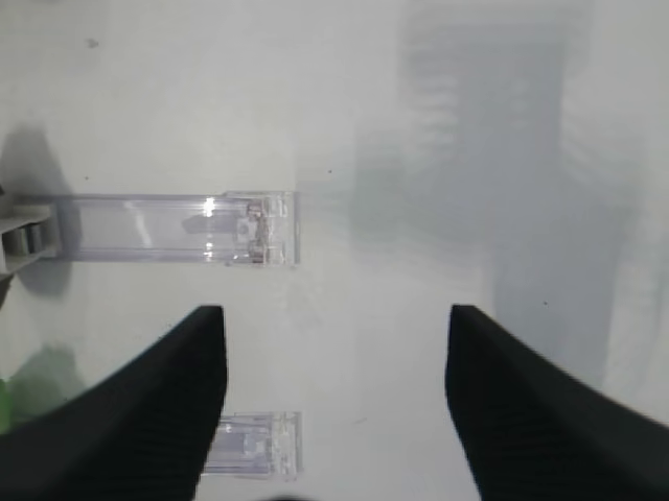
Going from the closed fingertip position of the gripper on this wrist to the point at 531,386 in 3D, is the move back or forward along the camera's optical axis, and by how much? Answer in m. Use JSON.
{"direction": "back", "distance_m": 0.040}

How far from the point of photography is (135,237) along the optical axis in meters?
0.261

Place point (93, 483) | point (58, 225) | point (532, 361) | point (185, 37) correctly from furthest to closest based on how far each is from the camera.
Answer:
point (58, 225)
point (185, 37)
point (532, 361)
point (93, 483)

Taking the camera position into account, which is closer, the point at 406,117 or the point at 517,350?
the point at 517,350

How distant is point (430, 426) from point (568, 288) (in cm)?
10.7

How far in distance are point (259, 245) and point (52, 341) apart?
0.125m

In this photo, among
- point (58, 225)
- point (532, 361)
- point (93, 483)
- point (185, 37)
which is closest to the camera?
point (93, 483)

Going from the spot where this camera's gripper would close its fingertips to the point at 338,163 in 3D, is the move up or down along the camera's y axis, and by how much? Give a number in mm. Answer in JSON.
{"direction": "up", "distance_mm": 60}

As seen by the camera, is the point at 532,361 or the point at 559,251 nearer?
the point at 532,361

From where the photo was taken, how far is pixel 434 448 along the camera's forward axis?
0.956ft

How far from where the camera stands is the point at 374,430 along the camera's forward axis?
0.946 feet

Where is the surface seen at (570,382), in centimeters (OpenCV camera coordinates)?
(3.8, 2.4, 8.4)

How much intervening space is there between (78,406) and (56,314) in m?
0.225

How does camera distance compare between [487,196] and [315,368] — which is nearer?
[487,196]

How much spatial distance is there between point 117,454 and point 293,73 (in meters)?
0.203

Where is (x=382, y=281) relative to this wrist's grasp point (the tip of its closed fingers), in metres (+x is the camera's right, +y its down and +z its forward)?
(0.024, -0.001, 0.143)

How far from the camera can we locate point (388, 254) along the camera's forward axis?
10.31 inches

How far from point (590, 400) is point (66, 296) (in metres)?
0.262

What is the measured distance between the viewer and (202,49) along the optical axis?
0.237 meters

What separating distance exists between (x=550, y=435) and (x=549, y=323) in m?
0.217

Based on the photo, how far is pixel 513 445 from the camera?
3.31 inches

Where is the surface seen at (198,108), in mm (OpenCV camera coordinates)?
(-66, -61, 244)

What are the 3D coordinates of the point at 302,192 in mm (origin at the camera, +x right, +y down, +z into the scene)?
(-17, -21, 254)

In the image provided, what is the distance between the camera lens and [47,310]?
271mm

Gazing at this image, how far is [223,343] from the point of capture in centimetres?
11.9

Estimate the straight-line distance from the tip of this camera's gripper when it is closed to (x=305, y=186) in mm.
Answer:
141

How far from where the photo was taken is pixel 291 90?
242 millimetres
